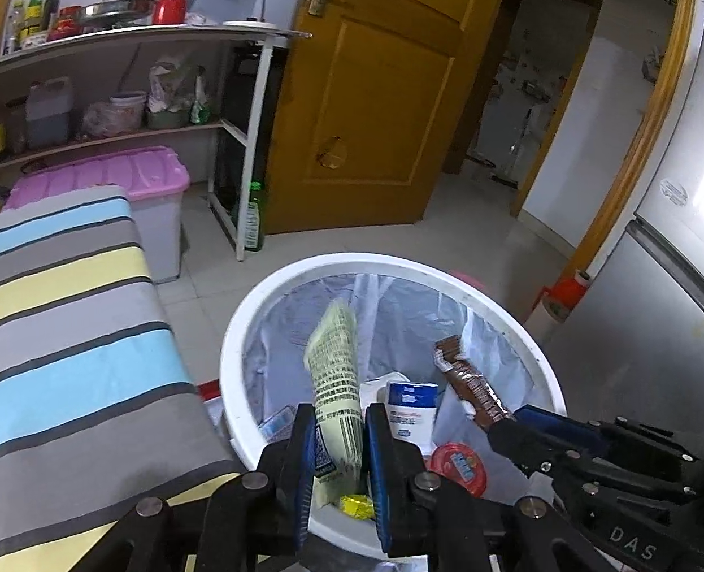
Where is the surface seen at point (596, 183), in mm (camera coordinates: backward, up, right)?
(-1768, 707, 1574)

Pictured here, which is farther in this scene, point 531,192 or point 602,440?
point 531,192

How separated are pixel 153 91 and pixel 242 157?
1.243 feet

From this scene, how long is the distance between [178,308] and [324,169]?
0.693 m

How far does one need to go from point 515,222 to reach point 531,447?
2.461 meters

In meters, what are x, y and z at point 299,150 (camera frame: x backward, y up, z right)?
(-1.098, 0.460, -0.173)

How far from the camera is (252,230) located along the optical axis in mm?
1081

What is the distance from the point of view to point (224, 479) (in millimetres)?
134

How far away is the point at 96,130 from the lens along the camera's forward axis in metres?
0.765

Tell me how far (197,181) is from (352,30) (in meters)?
0.833

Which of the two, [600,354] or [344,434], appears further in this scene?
[600,354]

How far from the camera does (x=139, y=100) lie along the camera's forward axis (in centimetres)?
82.3

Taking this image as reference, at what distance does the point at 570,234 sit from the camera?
2.031 m

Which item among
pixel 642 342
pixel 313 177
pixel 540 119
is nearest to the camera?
pixel 642 342

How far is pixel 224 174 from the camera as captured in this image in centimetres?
118.4

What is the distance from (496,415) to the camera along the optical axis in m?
0.163

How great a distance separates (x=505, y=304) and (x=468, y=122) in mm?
1871

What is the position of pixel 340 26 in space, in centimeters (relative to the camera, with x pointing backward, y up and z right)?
(-85.6, 81.2, -2.9)

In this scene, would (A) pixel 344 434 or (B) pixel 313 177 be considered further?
(B) pixel 313 177

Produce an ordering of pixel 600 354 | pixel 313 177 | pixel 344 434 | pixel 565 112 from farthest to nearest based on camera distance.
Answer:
pixel 565 112 → pixel 313 177 → pixel 600 354 → pixel 344 434

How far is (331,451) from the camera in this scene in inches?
4.10

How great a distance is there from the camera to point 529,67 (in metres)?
2.496

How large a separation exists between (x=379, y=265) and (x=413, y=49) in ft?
3.696
